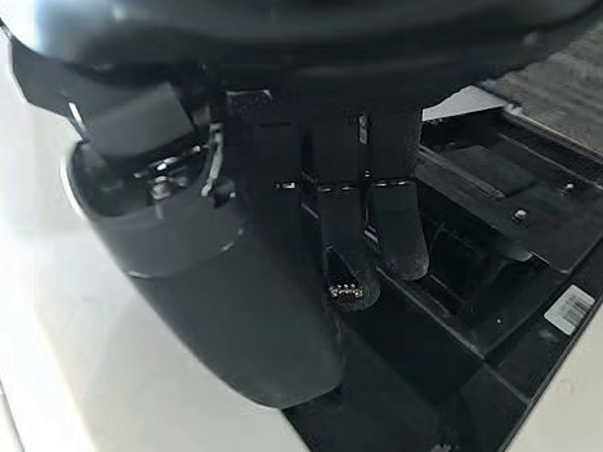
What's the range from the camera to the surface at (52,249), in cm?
10.5
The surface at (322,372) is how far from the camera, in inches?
3.7
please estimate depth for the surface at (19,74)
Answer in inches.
2.2
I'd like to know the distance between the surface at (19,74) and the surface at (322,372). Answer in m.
0.083
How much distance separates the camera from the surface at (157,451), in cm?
7.8
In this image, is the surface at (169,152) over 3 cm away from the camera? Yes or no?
yes
